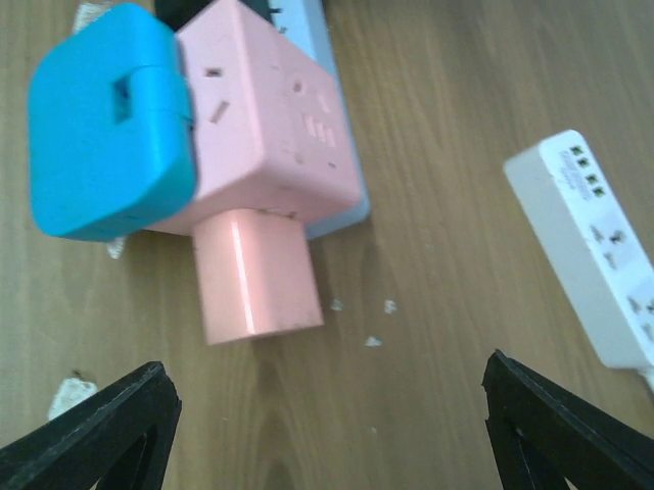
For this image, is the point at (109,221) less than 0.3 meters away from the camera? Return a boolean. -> True
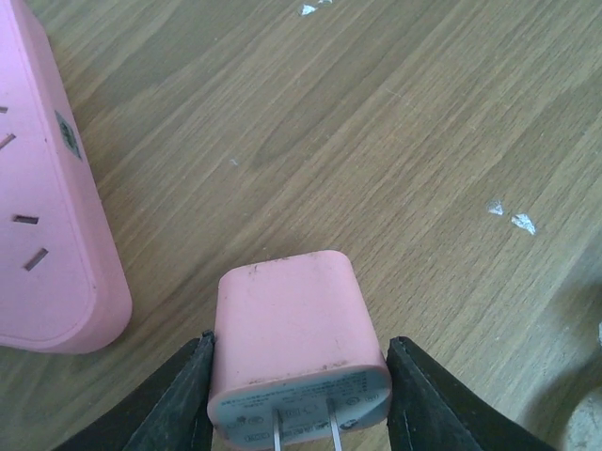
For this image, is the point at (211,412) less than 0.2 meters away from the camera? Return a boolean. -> True
